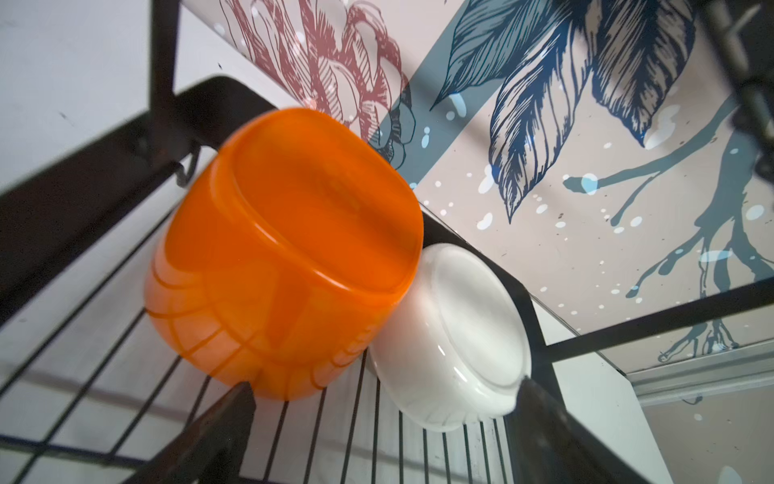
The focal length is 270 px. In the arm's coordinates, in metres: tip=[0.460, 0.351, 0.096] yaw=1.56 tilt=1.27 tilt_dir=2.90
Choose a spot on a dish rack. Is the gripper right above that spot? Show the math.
Dish rack: pixel (138, 432)
Going straight down, the gripper lands at: (297, 426)
Offset right in the image ≈ -0.063 m
Offset up in the image ≈ -0.006 m
Image right, in the arm's axes = (cos(yaw), sin(yaw)) = (cos(1.56), sin(1.56)) = (0.011, 1.000)
Image up, in the arm's axes = (-sin(yaw), cos(yaw)) = (-1.000, 0.011)
Move = offset right × image right + offset up × image up = -0.063 × (0.011, 1.000) + (-0.006) × (-1.000, 0.011) = (0.005, -0.063) m
New position = tip + move = (0.460, 0.351) + (0.005, -0.063) = (0.465, 0.288) m
Distance to move = √(0.005² + (-0.063)²) = 0.063 m
Lined up (within 0.02 m)? 0.063 ≥ 0.02, so no
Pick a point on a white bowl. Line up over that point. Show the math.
White bowl: pixel (450, 347)
Going straight down, the gripper lands at: (297, 426)
Offset right in the image ≈ 0.051 m
Offset up in the image ≈ 0.030 m
Image right, in the arm's axes = (cos(yaw), sin(yaw)) = (cos(1.56), sin(1.56)) = (0.011, 1.000)
Image up, in the arm's axes = (-sin(yaw), cos(yaw)) = (-1.000, 0.011)
Move = offset right × image right + offset up × image up = 0.051 × (0.011, 1.000) + 0.030 × (-1.000, 0.011) = (-0.029, 0.051) m
New position = tip + move = (0.460, 0.351) + (-0.029, 0.051) = (0.431, 0.402) m
Distance to move = √((-0.029)² + 0.051²) = 0.059 m
Already lined up (within 0.02 m)? 0.059 ≥ 0.02, so no
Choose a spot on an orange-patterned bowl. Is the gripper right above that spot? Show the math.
Orange-patterned bowl: pixel (286, 259)
Going straight down, the gripper lands at: (297, 426)
Offset right in the image ≈ -0.046 m
Offset up in the image ≈ 0.026 m
Image right, in the arm's axes = (cos(yaw), sin(yaw)) = (cos(1.56), sin(1.56)) = (0.011, 1.000)
Image up, in the arm's axes = (-sin(yaw), cos(yaw)) = (-1.000, 0.011)
Move = offset right × image right + offset up × image up = -0.046 × (0.011, 1.000) + 0.026 × (-1.000, 0.011) = (-0.027, -0.046) m
New position = tip + move = (0.460, 0.351) + (-0.027, -0.046) = (0.433, 0.305) m
Distance to move = √((-0.027)² + (-0.046)²) = 0.053 m
Lined up (within 0.02 m)? 0.053 ≥ 0.02, so no
